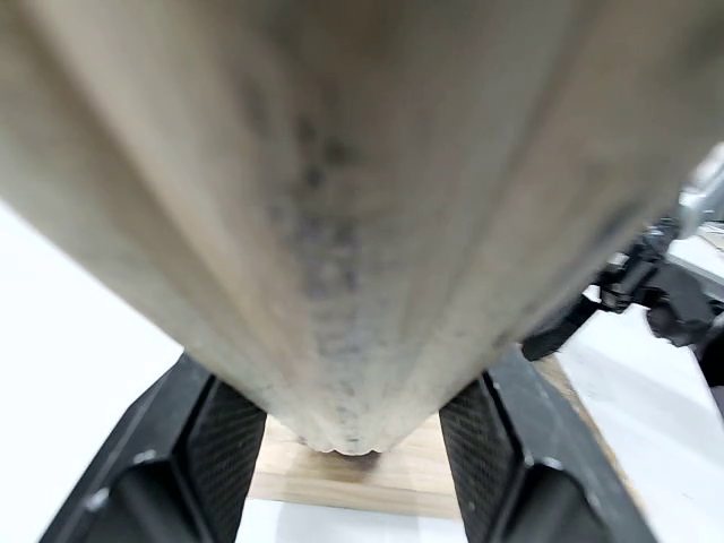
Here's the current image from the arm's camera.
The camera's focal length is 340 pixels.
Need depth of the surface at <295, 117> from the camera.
1.1 inches.
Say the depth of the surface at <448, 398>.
2.9 inches.
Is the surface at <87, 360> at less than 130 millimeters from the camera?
No.
